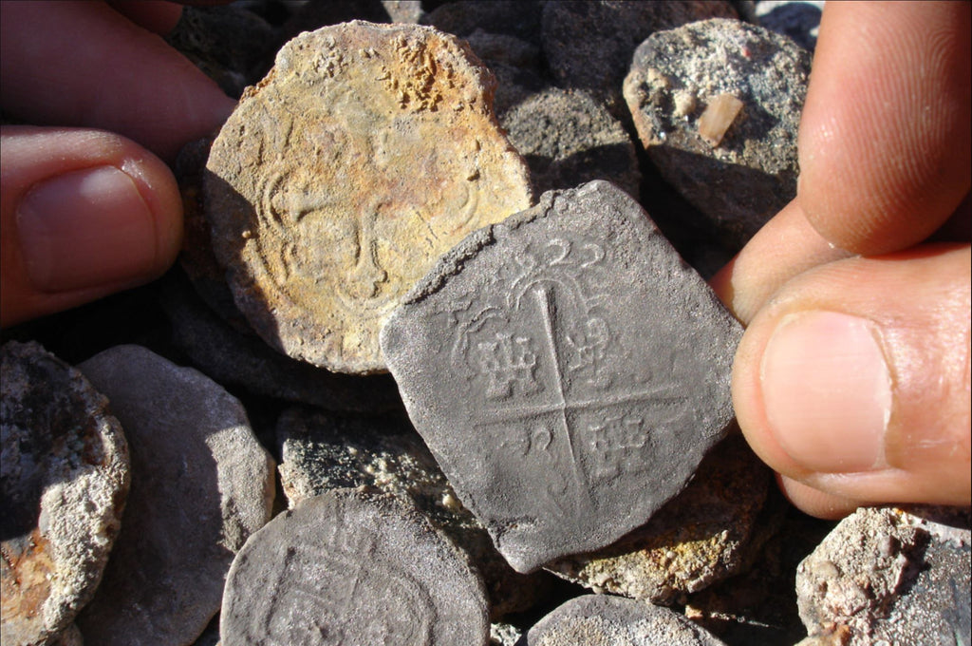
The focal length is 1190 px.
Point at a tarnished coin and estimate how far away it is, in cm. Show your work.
Location: (566, 370)
Edges: (542, 563), (586, 184)
Apparent size = √((586 - 542)² + (563 - 184)²) = 382 px
Physical size ≈ 3.7 cm
Distance from the camera = focal length × physical size / apparent size = 1190 × 3.7 / 382 = 11.5 cm
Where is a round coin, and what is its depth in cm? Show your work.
Location: (353, 182)
Edges: (259, 333), (449, 36)
Apparent size = √((449 - 259)² + (333 - 36)²) = 353 px
Physical size ≈ 3.7 cm
Distance from the camera = focal length × physical size / apparent size = 1190 × 3.7 / 353 = 12.5 cm
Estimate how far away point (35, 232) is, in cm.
11.5
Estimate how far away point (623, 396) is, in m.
0.116
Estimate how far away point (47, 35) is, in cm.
13.4
